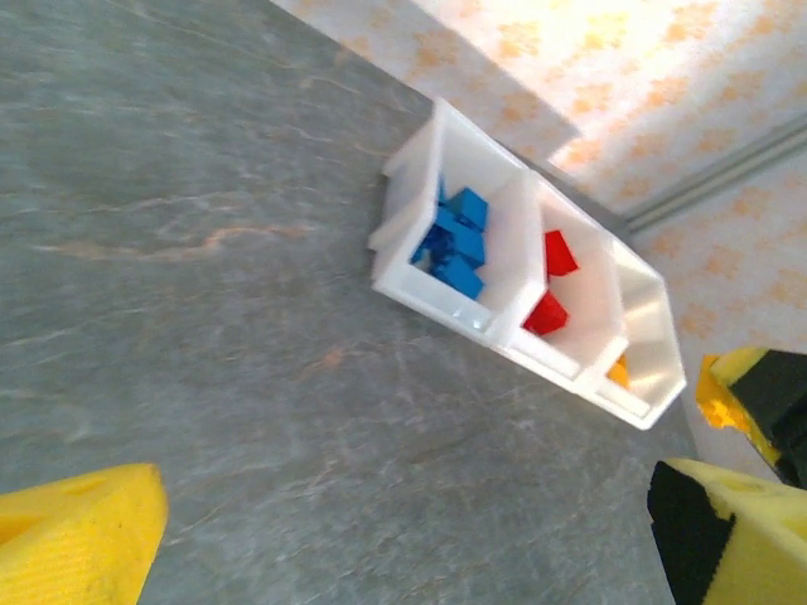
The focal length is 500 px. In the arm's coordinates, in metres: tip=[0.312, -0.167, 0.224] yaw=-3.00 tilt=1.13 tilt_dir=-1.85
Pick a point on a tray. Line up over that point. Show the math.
Tray: at (435, 303)
Going straight down, the gripper lands at: (126, 546)
Offset right in the image ≈ 0.171 m
Offset up in the image ≈ 0.176 m
Image right, in the arm's axes = (cos(yaw), sin(yaw)) = (cos(-3.00), sin(-3.00)) = (-0.990, -0.141)
Image up, in the arm's axes = (-sin(yaw), cos(yaw)) = (0.141, -0.990)
Move = offset right * image right + offset up * image up = 0.171 * (-0.990, -0.141) + 0.176 * (0.141, -0.990) = (-0.144, -0.198) m
New position = tip + move = (0.312, -0.167) + (-0.144, -0.198) = (0.168, -0.365) m
Distance to move = sqrt((-0.144)^2 + (-0.198)^2) = 0.245 m
Lined up before the move (within 0.02 m)? 0.245 >= 0.02, so no
